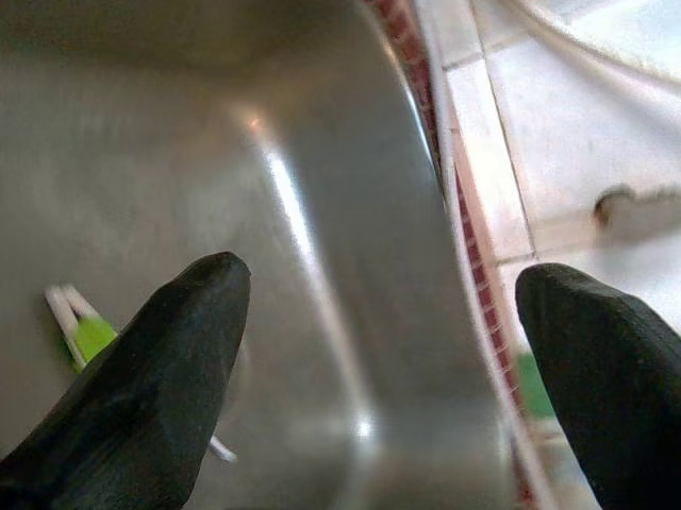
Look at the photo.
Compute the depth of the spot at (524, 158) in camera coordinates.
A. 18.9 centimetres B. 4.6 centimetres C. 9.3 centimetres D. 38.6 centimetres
D. 38.6 centimetres
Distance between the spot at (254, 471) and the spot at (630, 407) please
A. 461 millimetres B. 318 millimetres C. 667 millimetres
B. 318 millimetres
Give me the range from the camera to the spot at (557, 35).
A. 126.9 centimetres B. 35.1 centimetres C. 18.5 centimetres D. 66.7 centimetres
B. 35.1 centimetres
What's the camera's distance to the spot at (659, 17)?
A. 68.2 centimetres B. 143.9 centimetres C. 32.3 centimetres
C. 32.3 centimetres
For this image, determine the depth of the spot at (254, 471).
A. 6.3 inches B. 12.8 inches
B. 12.8 inches
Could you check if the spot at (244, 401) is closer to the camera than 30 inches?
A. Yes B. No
A. Yes
